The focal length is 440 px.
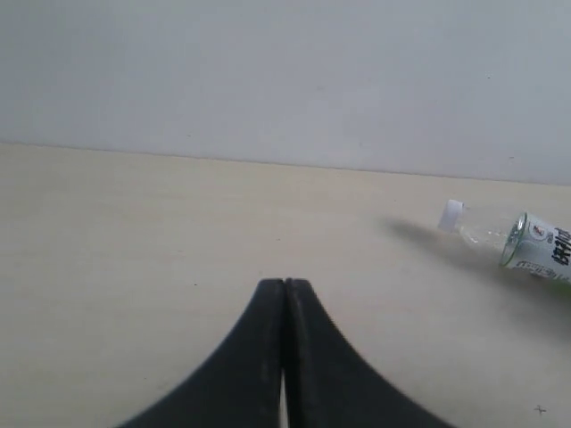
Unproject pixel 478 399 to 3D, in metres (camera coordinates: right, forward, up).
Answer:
(0.167, 0.381, -0.177)

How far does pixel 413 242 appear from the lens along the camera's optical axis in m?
0.55

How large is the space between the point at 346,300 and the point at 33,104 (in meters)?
0.46

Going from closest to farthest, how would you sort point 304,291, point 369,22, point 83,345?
point 304,291 → point 83,345 → point 369,22

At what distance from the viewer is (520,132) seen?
26.17 inches

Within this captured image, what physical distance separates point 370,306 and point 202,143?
327 mm

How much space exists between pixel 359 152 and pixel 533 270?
273 mm

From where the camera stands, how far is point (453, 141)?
2.172 ft

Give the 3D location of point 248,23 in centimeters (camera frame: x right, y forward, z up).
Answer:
(-4.2, 52.9, 20.5)

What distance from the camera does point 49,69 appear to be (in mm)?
540

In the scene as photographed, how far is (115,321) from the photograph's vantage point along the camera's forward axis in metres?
0.39

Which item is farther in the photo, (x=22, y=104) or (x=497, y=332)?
(x=22, y=104)

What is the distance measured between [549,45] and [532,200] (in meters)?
0.23

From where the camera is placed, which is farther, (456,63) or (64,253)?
(456,63)

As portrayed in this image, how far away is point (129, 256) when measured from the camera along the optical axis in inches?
18.04

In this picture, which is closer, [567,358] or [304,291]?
[304,291]

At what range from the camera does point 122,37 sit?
52.5 centimetres

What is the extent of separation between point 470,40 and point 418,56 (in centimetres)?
6.7

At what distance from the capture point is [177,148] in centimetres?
62.4

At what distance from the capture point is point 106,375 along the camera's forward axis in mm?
350

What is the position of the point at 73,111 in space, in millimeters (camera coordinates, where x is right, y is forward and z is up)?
(-273, 577, 107)

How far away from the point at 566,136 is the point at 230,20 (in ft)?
1.74

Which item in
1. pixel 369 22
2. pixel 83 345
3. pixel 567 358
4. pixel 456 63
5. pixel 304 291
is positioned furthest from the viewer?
pixel 456 63
